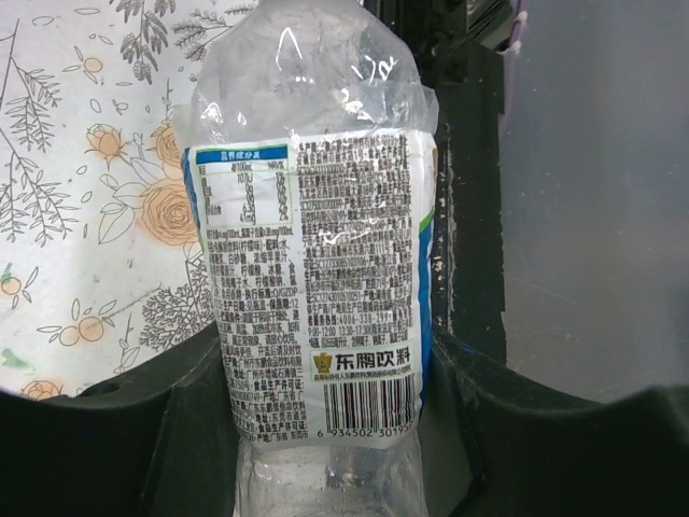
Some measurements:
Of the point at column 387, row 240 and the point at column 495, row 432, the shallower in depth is the point at column 495, row 432.
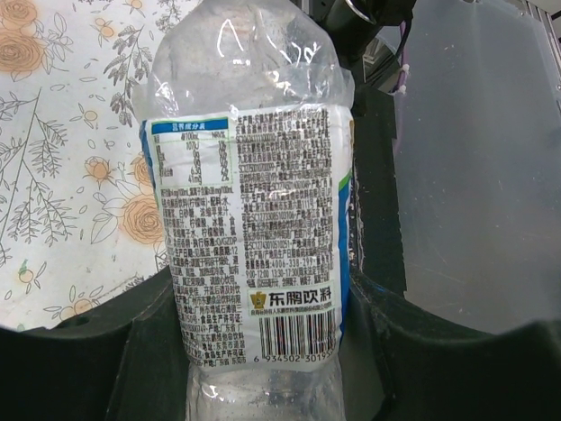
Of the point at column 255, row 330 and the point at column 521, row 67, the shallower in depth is the point at column 255, row 330.
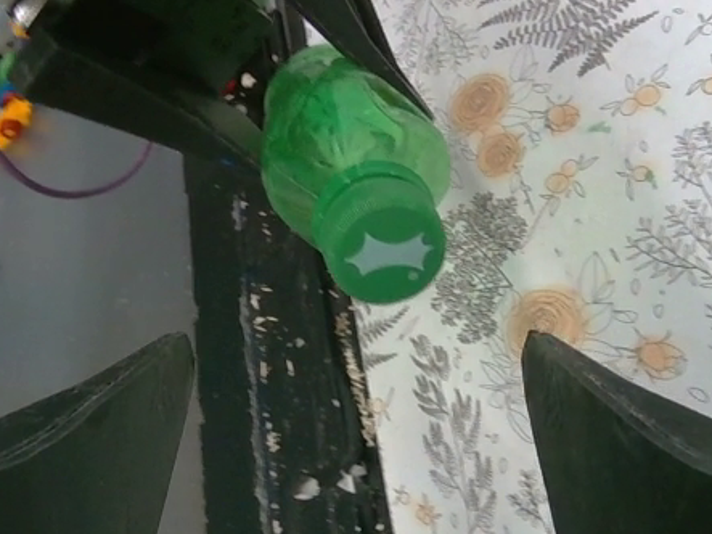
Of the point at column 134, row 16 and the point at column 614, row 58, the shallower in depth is the point at column 134, row 16.
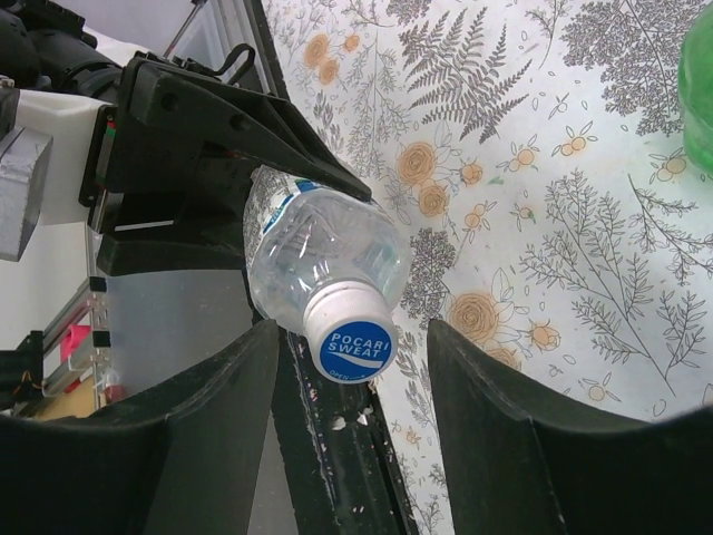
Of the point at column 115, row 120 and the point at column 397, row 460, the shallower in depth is the point at column 115, row 120.
